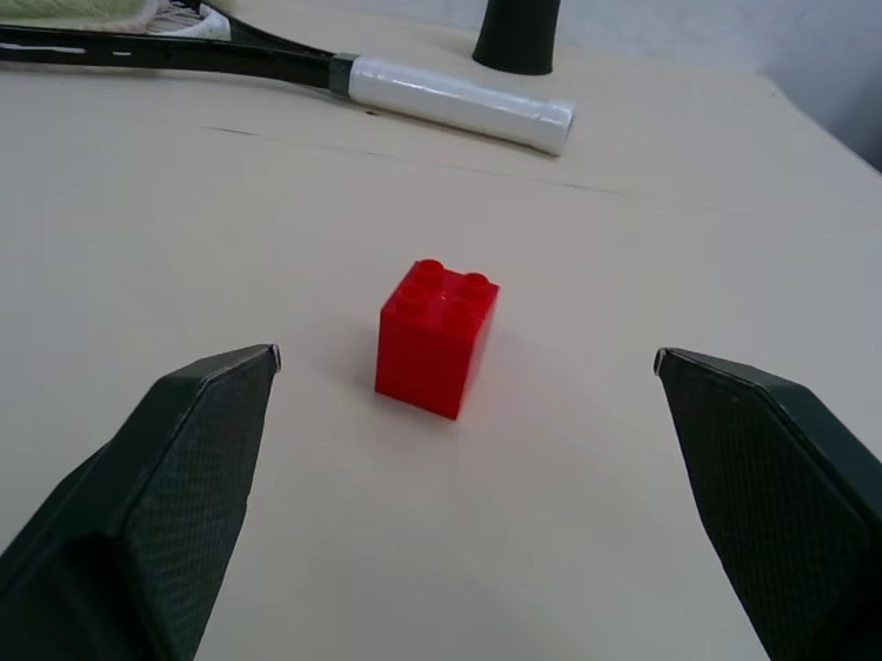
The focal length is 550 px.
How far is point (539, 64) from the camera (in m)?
0.510
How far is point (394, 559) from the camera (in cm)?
12.2
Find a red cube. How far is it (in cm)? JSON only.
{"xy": [434, 339], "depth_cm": 15.7}
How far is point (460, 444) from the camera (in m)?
0.161
